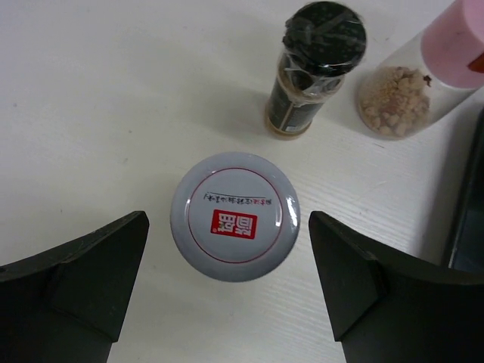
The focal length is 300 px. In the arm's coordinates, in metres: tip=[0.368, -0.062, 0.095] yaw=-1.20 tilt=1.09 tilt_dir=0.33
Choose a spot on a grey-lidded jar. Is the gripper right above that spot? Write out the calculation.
Grey-lidded jar: pixel (234, 216)
Going straight down, the gripper lands at: (227, 218)
Gap right in the picture ~ 0.003 m
Gap up in the picture ~ -0.001 m
Picture right, in the arm's axes = (cos(yaw), sin(yaw)) = (cos(-1.20), sin(-1.20)) = (0.362, -0.932)
Picture up, in the arm's axes = (-sin(yaw), cos(yaw)) = (0.932, 0.362)
Move = gap right * picture right + gap up * picture up = 0.003 * (0.362, -0.932) + (-0.001) * (0.932, 0.362) = (0.000, -0.003) m
New position = tip + move = (0.368, -0.062) + (0.000, -0.003) = (0.368, -0.065) m
Length of the move = sqrt(0.000**2 + (-0.003)**2) = 0.003 m
Lined up (within 0.02 m)? 0.003 < 0.02, so yes
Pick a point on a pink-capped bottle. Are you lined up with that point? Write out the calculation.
Pink-capped bottle: pixel (420, 83)
Going straight down, the gripper lands at: (227, 218)
Gap right in the picture ~ 0.123 m
Gap up in the picture ~ 0.086 m
Picture right, in the arm's axes = (cos(yaw), sin(yaw)) = (cos(-1.20), sin(-1.20)) = (0.362, -0.932)
Picture up, in the arm's axes = (-sin(yaw), cos(yaw)) = (0.932, 0.362)
Move = gap right * picture right + gap up * picture up = 0.123 * (0.362, -0.932) + 0.086 * (0.932, 0.362) = (0.125, -0.084) m
New position = tip + move = (0.368, -0.062) + (0.125, -0.084) = (0.493, -0.146) m
Length of the move = sqrt(0.125**2 + (-0.084)**2) = 0.151 m
Lined up (within 0.02 m)? 0.151 >= 0.02, so no
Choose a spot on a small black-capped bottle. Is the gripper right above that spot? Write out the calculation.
Small black-capped bottle: pixel (314, 68)
Going straight down, the gripper lands at: (227, 218)
Gap right in the picture ~ 0.041 m
Gap up in the picture ~ 0.070 m
Picture right, in the arm's axes = (cos(yaw), sin(yaw)) = (cos(-1.20), sin(-1.20)) = (0.362, -0.932)
Picture up, in the arm's axes = (-sin(yaw), cos(yaw)) = (0.932, 0.362)
Move = gap right * picture right + gap up * picture up = 0.041 * (0.362, -0.932) + 0.070 * (0.932, 0.362) = (0.080, -0.013) m
New position = tip + move = (0.368, -0.062) + (0.080, -0.013) = (0.448, -0.075) m
Length of the move = sqrt(0.080**2 + (-0.013)**2) = 0.081 m
Lined up (within 0.02 m)? 0.081 >= 0.02, so no
